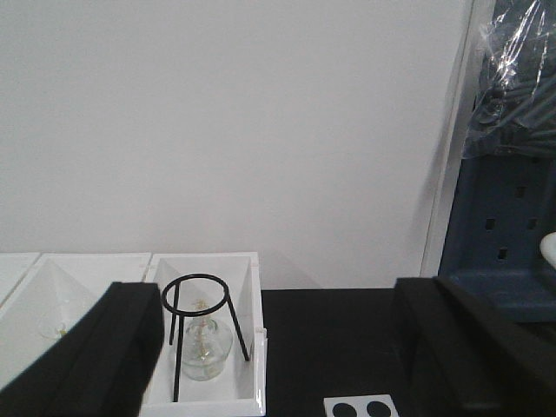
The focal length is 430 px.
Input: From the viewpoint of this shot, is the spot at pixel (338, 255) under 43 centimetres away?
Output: Nope.
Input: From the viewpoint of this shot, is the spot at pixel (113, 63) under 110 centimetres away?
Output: Yep.
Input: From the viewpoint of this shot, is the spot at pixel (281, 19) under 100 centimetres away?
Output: Yep.
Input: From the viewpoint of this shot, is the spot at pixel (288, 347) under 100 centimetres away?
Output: Yep.
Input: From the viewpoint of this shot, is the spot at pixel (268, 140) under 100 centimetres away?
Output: Yep.
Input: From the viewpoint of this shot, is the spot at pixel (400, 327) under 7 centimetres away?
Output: Nope.
